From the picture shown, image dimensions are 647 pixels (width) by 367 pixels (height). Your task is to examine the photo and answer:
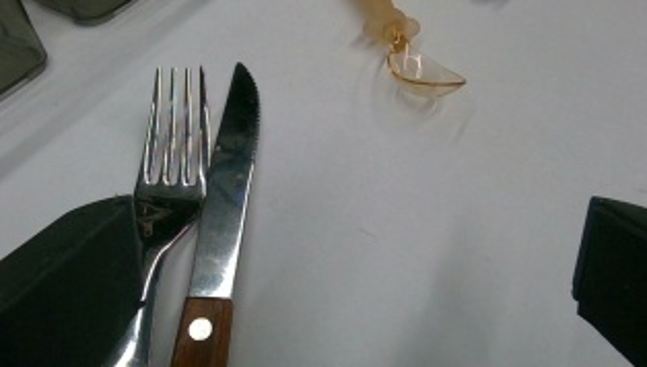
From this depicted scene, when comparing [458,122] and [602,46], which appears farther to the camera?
[602,46]

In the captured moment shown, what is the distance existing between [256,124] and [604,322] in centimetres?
12.6

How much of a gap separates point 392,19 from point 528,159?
0.086 meters

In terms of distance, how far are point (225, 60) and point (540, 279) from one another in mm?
148

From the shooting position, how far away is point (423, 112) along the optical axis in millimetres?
184

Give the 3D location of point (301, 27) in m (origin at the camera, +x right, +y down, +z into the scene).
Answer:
(-0.010, -0.074, 0.212)

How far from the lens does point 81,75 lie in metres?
0.181

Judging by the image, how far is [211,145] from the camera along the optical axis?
0.166 metres

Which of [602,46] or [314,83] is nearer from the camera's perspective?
[314,83]

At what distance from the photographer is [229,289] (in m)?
0.127

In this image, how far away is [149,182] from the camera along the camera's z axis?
14.9 centimetres

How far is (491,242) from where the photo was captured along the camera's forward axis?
149 mm

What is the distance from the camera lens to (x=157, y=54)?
0.631 feet

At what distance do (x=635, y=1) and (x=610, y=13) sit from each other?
24 millimetres

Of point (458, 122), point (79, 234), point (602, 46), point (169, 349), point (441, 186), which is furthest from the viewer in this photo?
point (602, 46)

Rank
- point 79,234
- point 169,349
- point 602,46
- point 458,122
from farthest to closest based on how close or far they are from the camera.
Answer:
point 602,46 → point 458,122 → point 169,349 → point 79,234

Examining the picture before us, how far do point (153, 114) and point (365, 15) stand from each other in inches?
4.55

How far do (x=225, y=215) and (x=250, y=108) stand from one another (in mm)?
50

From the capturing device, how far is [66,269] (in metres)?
0.063

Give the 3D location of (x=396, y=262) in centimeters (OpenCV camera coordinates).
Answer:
(2.3, 2.5, 14.2)

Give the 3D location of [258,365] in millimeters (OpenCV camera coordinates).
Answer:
(-18, 49, 120)

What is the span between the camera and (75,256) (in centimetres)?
6.5

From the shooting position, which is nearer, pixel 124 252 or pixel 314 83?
pixel 124 252
